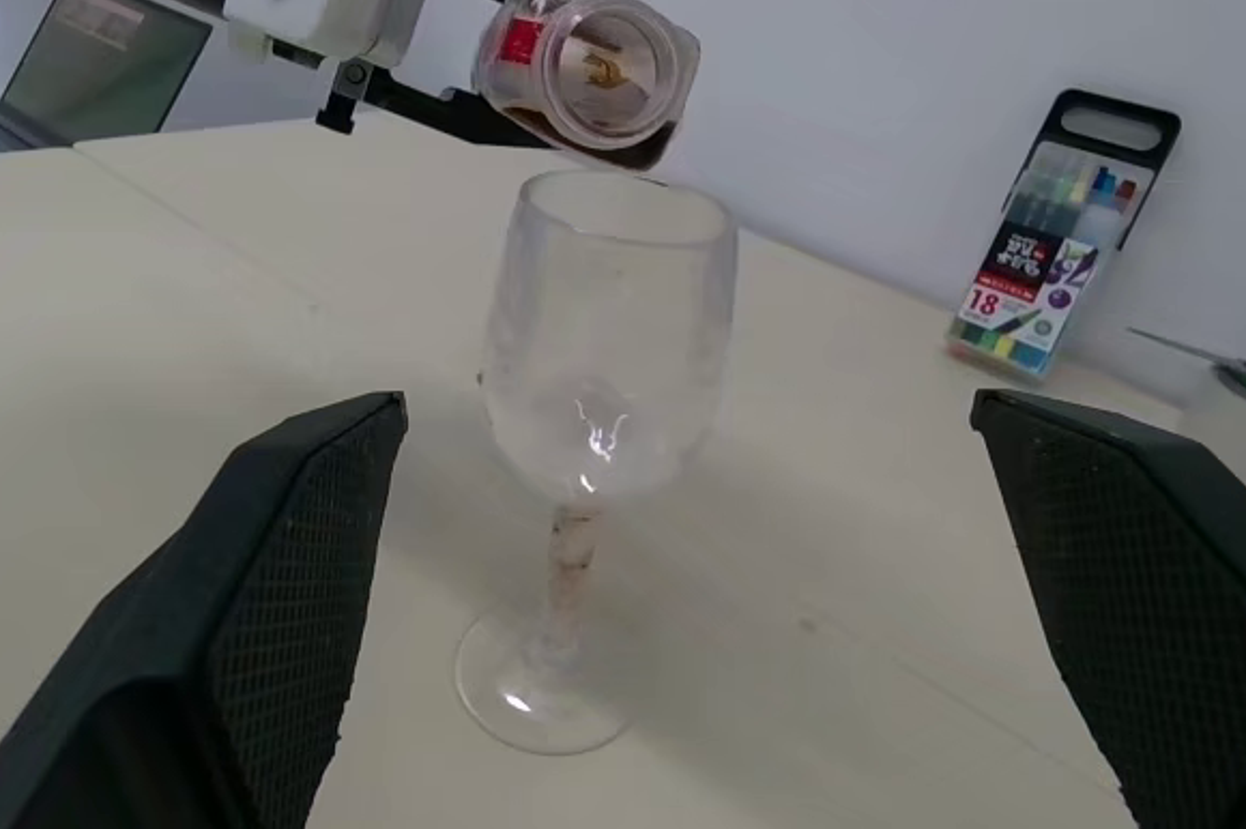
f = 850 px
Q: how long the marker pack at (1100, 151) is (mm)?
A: 195mm.
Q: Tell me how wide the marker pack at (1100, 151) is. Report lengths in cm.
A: 7.4cm.
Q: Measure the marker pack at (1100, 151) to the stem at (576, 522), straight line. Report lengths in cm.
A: 48.5cm.
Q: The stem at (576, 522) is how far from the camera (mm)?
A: 251mm.
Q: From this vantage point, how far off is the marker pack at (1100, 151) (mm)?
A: 552mm.
